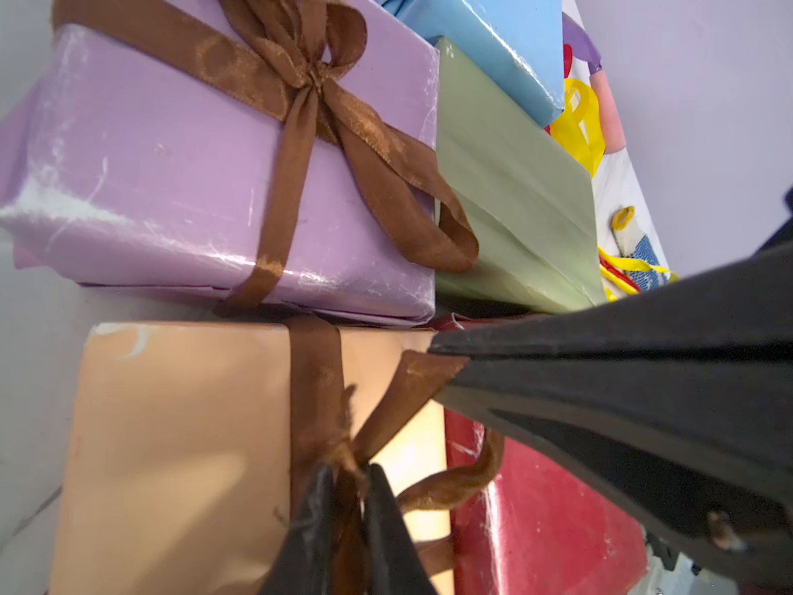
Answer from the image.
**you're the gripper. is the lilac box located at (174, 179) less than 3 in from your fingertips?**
No

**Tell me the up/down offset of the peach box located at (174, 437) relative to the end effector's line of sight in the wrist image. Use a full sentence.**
Seen from the wrist camera, the peach box located at (174, 437) sits off the gripper axis vertically, at 0.5 in up.

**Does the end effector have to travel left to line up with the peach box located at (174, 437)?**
Yes

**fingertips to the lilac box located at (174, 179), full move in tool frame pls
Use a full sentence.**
It's 2.0 in left, 2.8 in up and 1.3 in forward in the gripper's frame.

